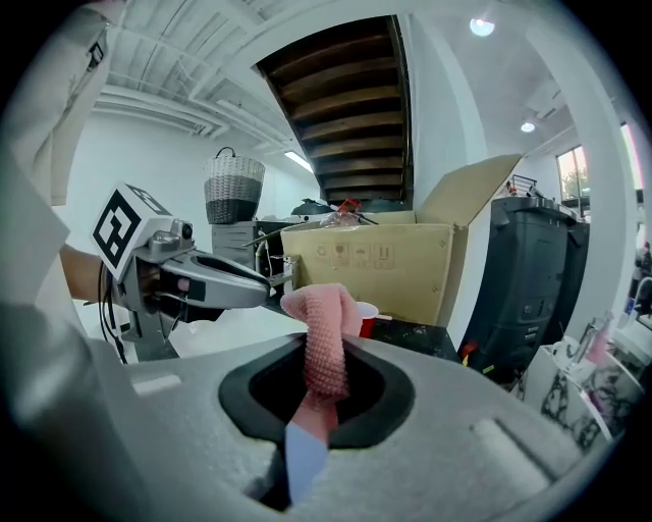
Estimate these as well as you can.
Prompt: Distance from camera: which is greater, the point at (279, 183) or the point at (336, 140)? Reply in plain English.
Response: That would be the point at (279, 183).

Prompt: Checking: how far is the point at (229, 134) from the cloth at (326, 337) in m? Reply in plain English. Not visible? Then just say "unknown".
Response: That's roughly 3.22 metres.

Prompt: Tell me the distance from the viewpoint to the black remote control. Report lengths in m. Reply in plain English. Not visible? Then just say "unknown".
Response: unknown

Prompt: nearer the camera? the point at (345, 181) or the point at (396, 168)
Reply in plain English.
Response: The nearer one is the point at (396, 168).

